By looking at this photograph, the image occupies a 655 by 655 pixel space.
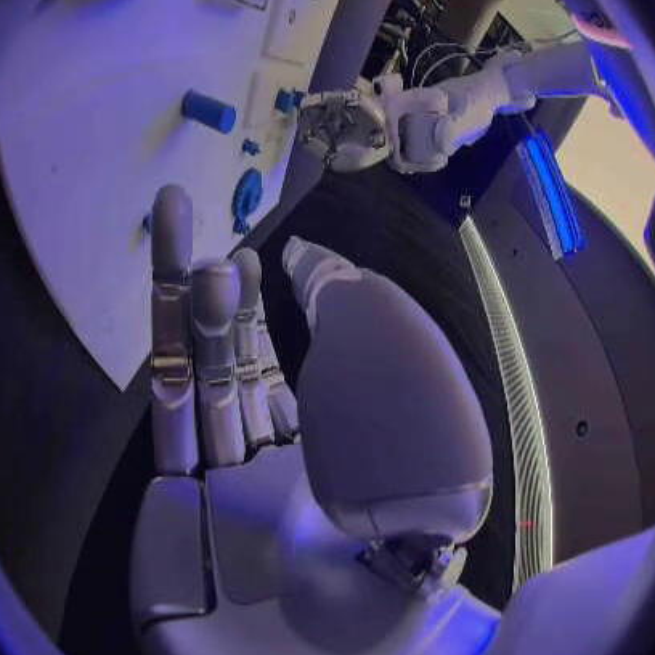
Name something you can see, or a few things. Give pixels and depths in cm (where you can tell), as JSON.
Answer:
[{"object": "short blue cylinder", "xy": [209, 111], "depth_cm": 9.5}, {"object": "task board", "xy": [81, 142]}]

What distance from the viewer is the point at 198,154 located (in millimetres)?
137

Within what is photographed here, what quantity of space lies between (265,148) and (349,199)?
5.126 ft

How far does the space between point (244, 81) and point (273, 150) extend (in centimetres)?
14.5

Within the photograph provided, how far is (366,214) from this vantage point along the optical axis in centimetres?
166.1

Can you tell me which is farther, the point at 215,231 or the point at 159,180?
the point at 215,231

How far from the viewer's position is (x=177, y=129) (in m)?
0.100

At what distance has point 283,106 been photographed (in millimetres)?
210

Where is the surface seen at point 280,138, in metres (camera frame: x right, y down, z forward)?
(-0.071, -0.234, 0.280)

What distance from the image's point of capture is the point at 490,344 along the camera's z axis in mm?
1679

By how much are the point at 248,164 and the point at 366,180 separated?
2.107m

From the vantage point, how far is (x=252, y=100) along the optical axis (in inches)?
6.50

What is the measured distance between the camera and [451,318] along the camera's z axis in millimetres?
1554

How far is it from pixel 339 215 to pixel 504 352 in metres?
1.630

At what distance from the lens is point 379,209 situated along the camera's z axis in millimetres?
1806

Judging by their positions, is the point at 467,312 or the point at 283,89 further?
the point at 467,312

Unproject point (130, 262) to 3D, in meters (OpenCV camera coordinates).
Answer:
(-0.143, -0.037, 0.114)

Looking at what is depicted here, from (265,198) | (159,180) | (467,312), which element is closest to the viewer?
(159,180)
